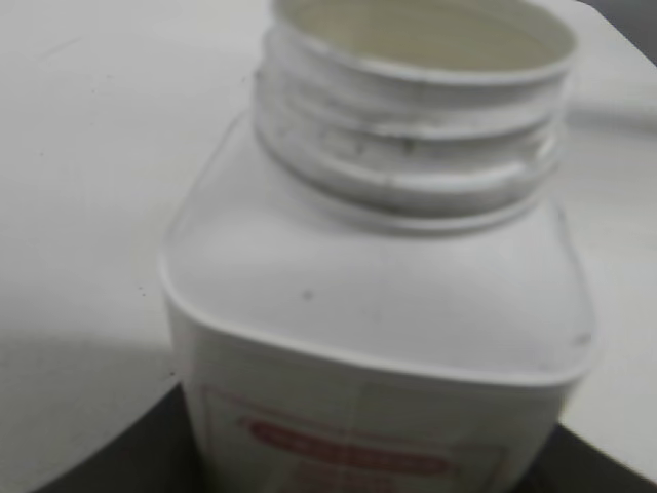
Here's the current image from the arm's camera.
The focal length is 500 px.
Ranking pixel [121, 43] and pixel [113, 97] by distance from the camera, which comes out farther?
pixel [121, 43]
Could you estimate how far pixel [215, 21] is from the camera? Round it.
38 cm
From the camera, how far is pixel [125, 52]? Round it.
32 cm
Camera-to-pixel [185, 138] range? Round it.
25 cm
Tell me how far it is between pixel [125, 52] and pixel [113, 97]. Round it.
6 cm
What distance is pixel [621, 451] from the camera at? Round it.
15 cm
